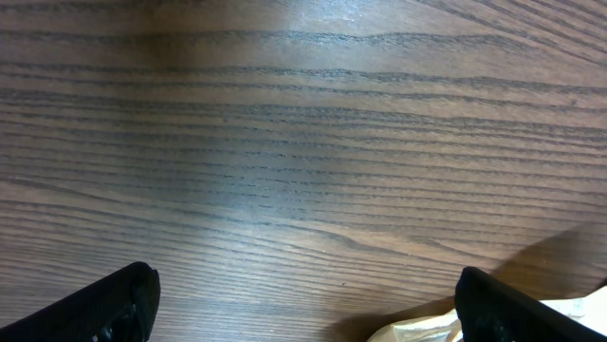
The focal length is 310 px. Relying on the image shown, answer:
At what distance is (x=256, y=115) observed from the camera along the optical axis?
14.7cm

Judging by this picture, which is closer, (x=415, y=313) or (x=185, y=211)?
(x=185, y=211)

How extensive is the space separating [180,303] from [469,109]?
0.679 feet

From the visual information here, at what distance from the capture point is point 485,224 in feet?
0.652

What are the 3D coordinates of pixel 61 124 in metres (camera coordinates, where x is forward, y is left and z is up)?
(0.138, 0.110, 0.021)

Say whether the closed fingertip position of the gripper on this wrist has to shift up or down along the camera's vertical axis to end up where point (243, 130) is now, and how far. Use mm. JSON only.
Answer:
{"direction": "up", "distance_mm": 54}

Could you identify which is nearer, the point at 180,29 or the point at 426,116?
the point at 180,29

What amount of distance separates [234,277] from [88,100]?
0.411 feet

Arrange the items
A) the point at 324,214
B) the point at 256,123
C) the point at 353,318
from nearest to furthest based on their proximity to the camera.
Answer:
the point at 256,123 → the point at 324,214 → the point at 353,318

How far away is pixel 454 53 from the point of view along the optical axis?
0.474 ft

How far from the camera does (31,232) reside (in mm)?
161

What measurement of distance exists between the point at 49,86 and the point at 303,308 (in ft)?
0.624

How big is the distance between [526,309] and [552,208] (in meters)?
0.173

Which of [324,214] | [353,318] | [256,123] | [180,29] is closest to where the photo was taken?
[180,29]

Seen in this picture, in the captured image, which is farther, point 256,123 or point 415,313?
point 415,313

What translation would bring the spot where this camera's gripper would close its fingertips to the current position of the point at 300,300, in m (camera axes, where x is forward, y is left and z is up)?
(0.116, 0.002, -0.054)

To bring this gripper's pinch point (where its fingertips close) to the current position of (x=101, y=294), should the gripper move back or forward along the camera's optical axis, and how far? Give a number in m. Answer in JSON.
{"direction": "back", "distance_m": 0.022}

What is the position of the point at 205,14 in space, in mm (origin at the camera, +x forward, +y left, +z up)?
(125, 40, 64)

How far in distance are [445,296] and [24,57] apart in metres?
0.280

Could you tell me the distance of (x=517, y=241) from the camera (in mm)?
210

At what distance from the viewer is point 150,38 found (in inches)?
4.97

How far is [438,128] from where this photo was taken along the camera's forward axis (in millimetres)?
162

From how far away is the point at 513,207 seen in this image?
7.66 inches

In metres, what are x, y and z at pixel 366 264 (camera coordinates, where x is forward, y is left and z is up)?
(0.202, -0.041, -0.061)

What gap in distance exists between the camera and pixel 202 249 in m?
0.180

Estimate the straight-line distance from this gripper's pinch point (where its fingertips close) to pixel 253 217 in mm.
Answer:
83

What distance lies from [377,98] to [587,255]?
0.213 meters
